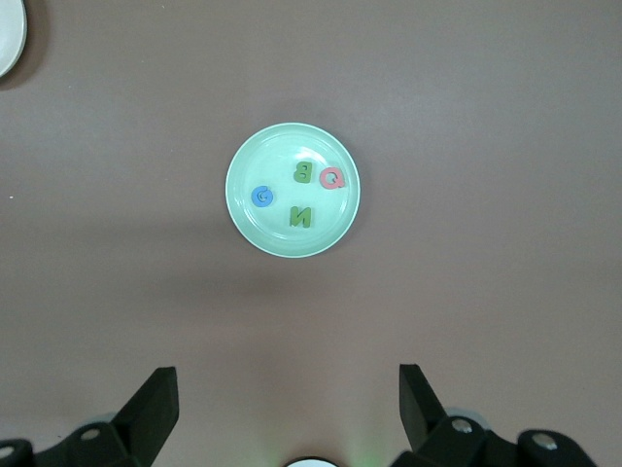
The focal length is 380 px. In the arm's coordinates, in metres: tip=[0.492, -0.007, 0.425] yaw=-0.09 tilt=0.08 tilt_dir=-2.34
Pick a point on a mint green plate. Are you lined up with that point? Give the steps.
Mint green plate: at (293, 190)
Spot straight below the gripper: (317, 224)
Gap right in the image ≈ -0.038 m
Gap up in the image ≈ 0.052 m
Image right, in the arm's axes = (cos(yaw), sin(yaw)) = (cos(-0.09), sin(-0.09)) = (0.996, -0.090)
Image up, in the arm's axes = (-sin(yaw), cos(yaw)) = (0.090, 0.996)
Move = gap right * image right + gap up * image up = -0.038 * (0.996, -0.090) + 0.052 * (0.090, 0.996) = (-0.033, 0.055) m
Target = tip + move = (0.492, -0.007) + (-0.033, 0.055) = (0.459, 0.048) m
Distance to move = sqrt((-0.033)^2 + 0.055^2) = 0.064 m
Lined up (within 0.02 m)? 0.064 >= 0.02, so no
